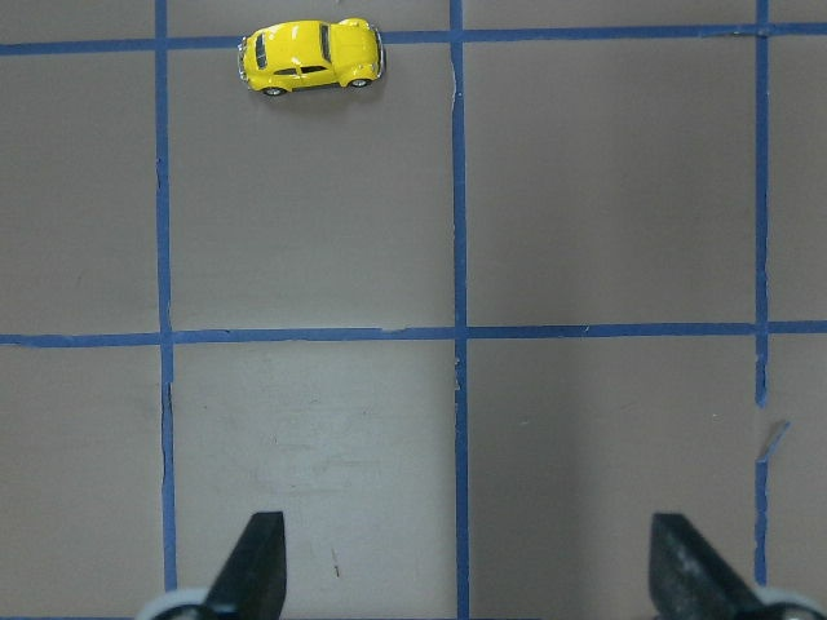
Operator: Current distance from fingertips to the blue tape grid @ (164, 339)? Don't use digits.
Robot: Forty centimetres.
Operator: What is the lateral distance, with direction, from the gripper tips to the yellow beetle car? Don't use digits.
Robot: Eleven centimetres to the left.
Operator: In the picture from the camera on the wrist, what's the up/down difference between the yellow beetle car and the gripper's direction line? Don't use digits.
Robot: Twenty-one centimetres up.
Operator: How far ahead of the fingertips, along the approach axis, is the yellow beetle car? Don't use digits.
Robot: Thirty-one centimetres.
